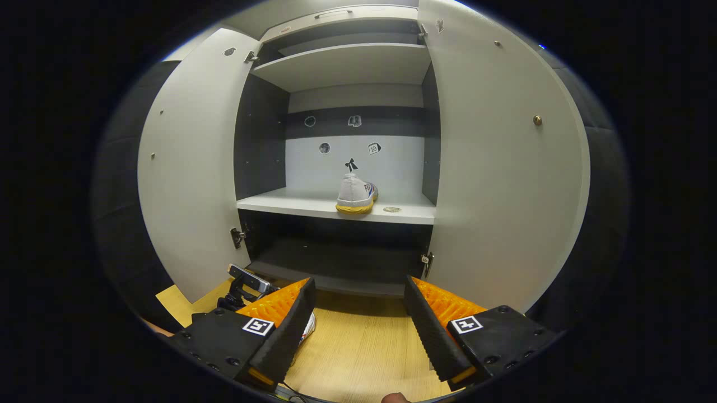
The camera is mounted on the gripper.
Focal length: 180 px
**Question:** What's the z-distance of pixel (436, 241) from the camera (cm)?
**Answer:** Looks like 29.4 cm.

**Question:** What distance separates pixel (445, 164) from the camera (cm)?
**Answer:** It's about 25.4 cm away.

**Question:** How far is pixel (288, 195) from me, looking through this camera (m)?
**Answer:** Approximately 0.457 m.

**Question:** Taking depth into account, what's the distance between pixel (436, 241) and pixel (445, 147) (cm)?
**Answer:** ~18.3 cm

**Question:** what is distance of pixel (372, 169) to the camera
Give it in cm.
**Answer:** Somewhere near 52.6 cm.

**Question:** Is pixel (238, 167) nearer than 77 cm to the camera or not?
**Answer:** Yes

